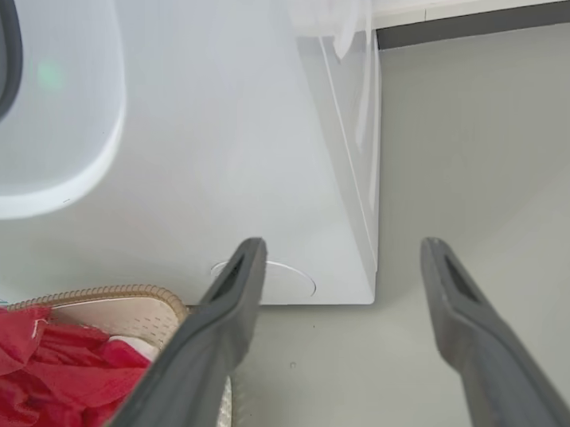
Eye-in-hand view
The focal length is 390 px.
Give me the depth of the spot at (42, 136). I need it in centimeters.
33.0
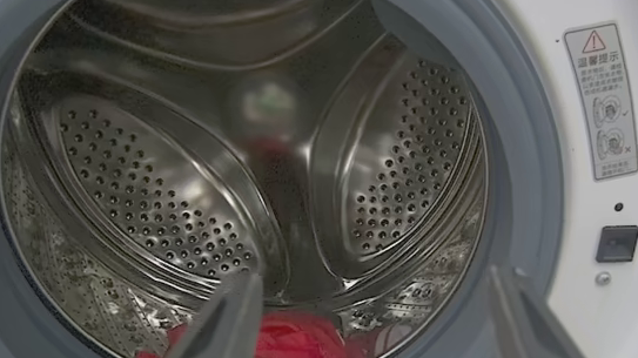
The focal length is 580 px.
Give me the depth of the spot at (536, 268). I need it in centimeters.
31.6
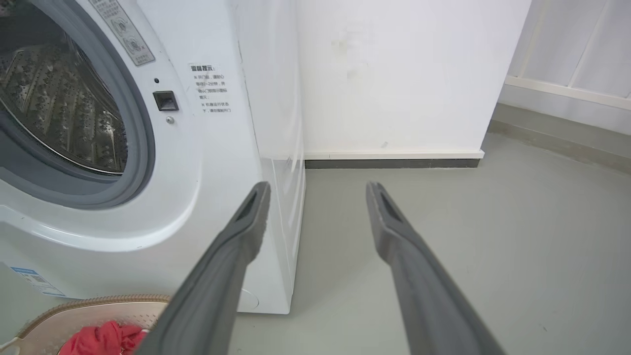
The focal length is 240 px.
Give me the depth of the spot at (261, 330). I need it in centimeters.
52.1
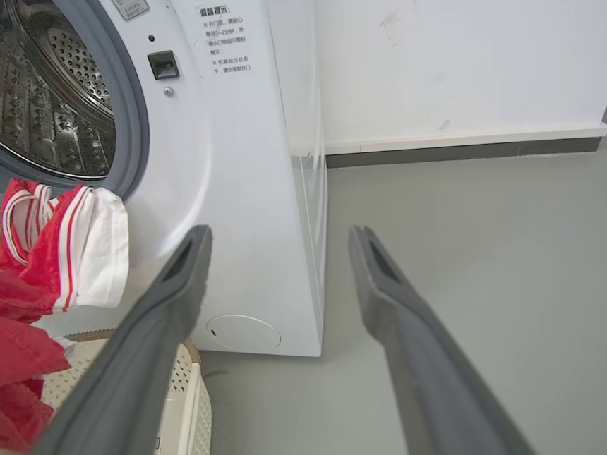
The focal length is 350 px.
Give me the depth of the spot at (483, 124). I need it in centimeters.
90.2
